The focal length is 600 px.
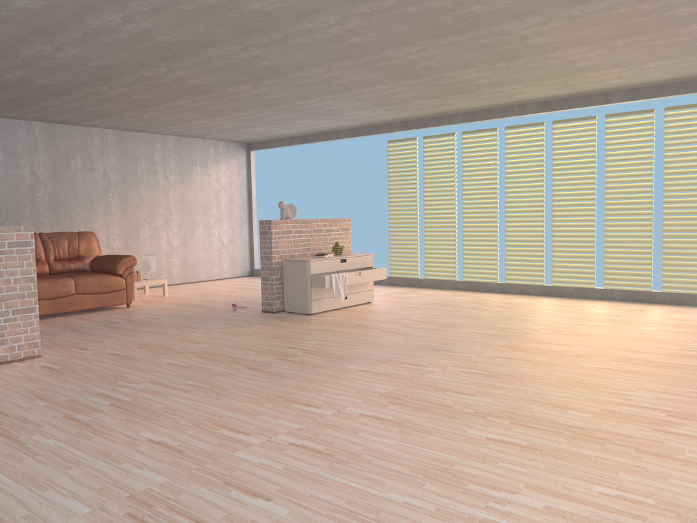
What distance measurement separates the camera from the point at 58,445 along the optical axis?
2926 millimetres

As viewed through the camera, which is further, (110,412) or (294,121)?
(294,121)

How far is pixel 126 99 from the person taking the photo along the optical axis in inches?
273

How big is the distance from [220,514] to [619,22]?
4.33 m

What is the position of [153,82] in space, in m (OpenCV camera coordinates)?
(-1.97, -1.81, 6.11)

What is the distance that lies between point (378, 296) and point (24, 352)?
4.46m

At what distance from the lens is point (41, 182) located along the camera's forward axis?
8360 mm

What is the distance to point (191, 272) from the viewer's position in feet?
33.9

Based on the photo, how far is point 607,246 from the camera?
7.27 m

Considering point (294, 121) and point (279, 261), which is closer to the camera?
point (279, 261)

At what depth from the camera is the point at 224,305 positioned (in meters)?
7.57

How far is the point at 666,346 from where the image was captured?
4762 mm

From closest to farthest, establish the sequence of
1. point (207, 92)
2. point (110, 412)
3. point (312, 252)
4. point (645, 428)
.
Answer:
point (645, 428), point (110, 412), point (207, 92), point (312, 252)

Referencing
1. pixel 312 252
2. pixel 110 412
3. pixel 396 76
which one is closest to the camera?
pixel 110 412

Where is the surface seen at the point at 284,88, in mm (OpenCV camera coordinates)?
(-686, -1866, 6504)

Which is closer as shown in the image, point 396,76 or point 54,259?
point 396,76

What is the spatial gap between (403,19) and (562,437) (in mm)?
3007

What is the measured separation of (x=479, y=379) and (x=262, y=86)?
159 inches

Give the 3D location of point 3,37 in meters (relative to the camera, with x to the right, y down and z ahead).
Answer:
(-2.60, -1.68, 4.53)

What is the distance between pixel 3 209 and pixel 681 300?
8.47 meters

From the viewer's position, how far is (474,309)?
681 centimetres

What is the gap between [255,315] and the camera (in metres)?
6.72

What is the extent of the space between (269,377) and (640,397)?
230cm
